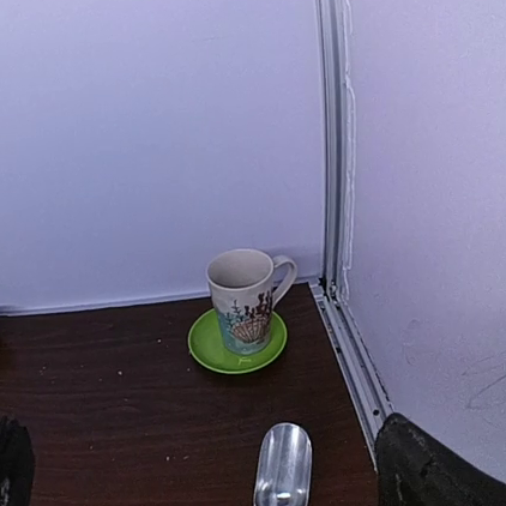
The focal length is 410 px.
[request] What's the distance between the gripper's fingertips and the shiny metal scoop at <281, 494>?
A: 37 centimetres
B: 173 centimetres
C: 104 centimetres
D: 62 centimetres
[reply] A
